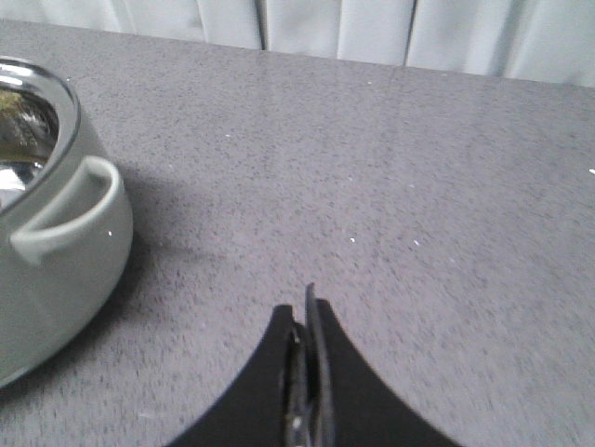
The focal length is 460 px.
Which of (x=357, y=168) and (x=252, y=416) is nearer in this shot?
(x=252, y=416)

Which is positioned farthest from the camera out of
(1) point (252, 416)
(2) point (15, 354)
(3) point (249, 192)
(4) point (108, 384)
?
(3) point (249, 192)

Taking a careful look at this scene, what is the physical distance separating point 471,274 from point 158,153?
0.33 meters

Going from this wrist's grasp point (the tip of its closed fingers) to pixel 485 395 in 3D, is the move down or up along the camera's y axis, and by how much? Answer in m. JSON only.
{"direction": "down", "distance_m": 0.086}

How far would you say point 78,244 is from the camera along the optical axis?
283 millimetres

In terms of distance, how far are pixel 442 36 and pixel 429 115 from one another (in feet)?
0.38

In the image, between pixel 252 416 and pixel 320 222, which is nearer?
pixel 252 416

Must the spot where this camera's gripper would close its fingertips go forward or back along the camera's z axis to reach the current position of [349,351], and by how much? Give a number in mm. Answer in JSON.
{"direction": "back", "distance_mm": 28}

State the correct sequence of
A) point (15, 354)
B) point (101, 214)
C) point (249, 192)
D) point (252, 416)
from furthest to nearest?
point (249, 192)
point (15, 354)
point (101, 214)
point (252, 416)

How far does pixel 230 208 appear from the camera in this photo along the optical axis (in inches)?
16.81

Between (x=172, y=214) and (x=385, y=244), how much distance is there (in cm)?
19.5

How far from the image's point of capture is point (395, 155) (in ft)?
1.56

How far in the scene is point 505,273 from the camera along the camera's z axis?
1.202 feet

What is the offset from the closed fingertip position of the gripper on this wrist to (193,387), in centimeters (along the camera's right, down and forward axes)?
(-7.0, 8.5, 19.1)

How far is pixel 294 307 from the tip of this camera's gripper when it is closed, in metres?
0.23

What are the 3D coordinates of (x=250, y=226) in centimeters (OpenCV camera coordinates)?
(-4.0, 1.2, 40.9)

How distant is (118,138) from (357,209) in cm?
27.8

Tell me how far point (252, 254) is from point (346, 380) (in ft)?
1.02

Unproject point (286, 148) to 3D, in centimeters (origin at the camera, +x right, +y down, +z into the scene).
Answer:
(-0.8, -6.9, 48.8)

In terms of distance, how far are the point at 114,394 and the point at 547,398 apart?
28.1 cm

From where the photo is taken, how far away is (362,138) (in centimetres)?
49.8

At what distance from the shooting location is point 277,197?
1.428ft

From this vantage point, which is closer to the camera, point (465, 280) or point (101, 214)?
point (101, 214)

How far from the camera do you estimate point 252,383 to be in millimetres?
78

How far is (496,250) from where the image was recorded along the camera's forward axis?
383mm

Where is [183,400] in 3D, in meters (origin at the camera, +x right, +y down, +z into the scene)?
(-0.073, 0.123, 0.301)

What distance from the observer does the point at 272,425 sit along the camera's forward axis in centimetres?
6.6
